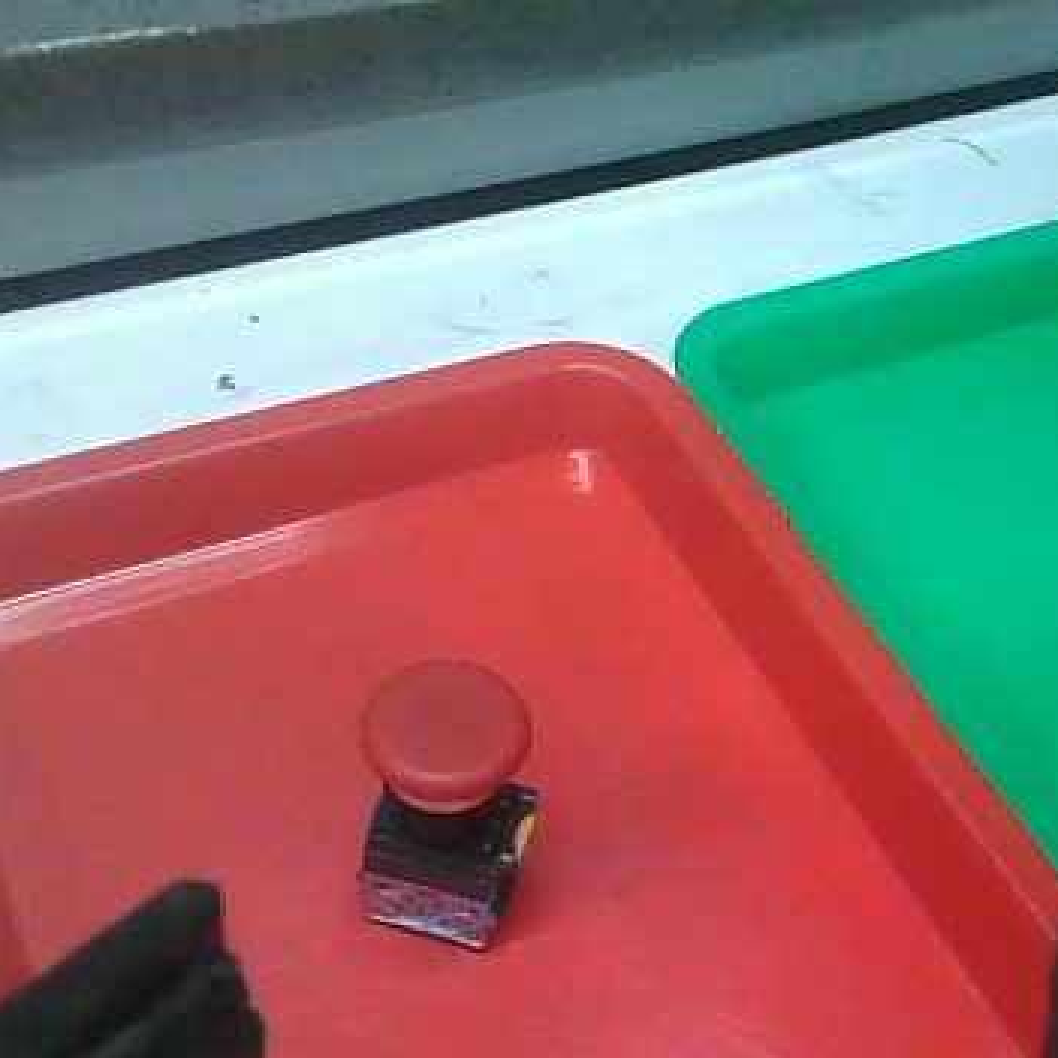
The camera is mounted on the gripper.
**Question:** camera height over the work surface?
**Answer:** 34.0 centimetres

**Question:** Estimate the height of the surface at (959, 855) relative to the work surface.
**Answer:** 2.1 centimetres

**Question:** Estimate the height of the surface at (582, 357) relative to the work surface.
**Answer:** 2.9 centimetres

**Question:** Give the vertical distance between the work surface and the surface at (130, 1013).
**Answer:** 25.6 centimetres

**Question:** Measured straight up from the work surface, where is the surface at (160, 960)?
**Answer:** 25.5 centimetres

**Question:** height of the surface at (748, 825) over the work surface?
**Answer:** 0.0 centimetres

